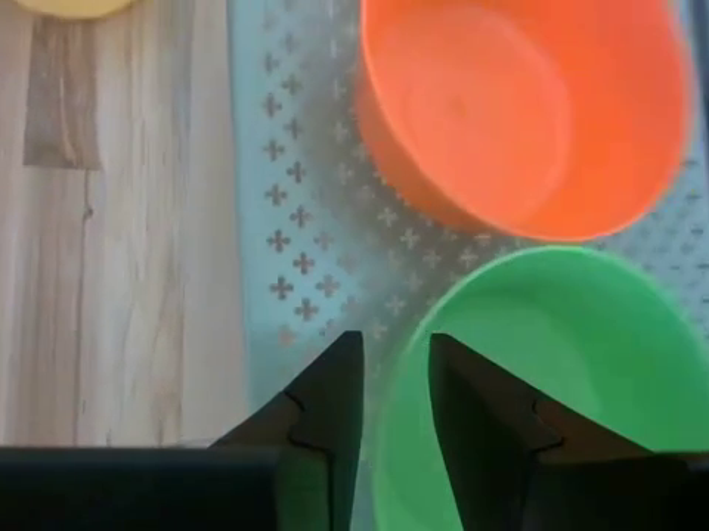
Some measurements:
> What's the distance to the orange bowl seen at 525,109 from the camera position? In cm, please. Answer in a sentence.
From the viewpoint of this photo, the orange bowl seen at 525,109 is 19.3 cm away.
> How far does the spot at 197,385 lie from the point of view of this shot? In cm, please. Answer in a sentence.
From where the picture was taken, the spot at 197,385 is about 27.6 cm away.
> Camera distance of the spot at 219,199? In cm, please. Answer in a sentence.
The distance between the lens and the spot at 219,199 is 29.3 cm.
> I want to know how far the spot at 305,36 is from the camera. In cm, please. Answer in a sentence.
The camera sees the spot at 305,36 at a depth of 17.5 cm.
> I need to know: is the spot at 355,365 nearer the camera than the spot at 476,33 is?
Yes.
